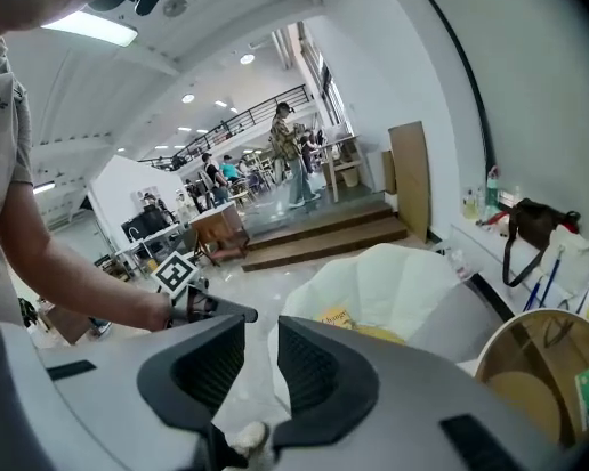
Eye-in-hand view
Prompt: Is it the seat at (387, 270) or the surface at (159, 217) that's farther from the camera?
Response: The surface at (159, 217)

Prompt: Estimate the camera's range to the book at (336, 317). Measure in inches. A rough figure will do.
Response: 30 in

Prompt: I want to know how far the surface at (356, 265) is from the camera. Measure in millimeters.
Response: 874 mm

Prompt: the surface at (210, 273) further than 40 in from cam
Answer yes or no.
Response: Yes

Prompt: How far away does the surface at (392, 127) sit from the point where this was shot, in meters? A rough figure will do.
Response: 1.48 m

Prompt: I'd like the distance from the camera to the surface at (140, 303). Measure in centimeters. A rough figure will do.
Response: 21 cm

